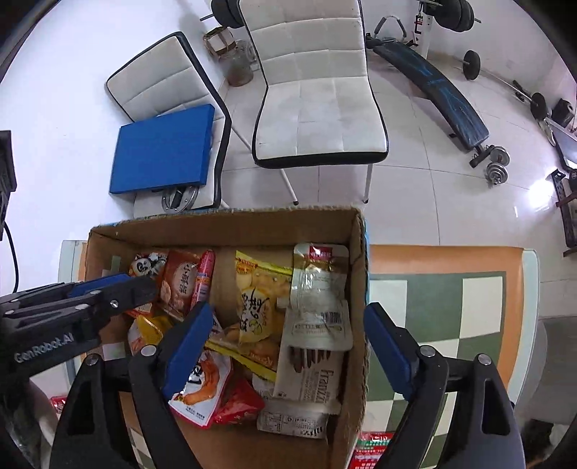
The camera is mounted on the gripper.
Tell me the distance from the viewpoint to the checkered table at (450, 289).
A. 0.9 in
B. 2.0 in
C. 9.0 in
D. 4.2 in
C.
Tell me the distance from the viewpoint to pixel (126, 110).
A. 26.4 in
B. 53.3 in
A.
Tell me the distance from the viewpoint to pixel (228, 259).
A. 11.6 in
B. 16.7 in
A.
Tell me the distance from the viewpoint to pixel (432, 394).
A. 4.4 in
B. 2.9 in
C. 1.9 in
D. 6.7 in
C.
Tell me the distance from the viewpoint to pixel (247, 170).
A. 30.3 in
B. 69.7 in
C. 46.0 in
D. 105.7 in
C.
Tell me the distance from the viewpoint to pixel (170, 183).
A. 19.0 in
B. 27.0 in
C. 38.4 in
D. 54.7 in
B.
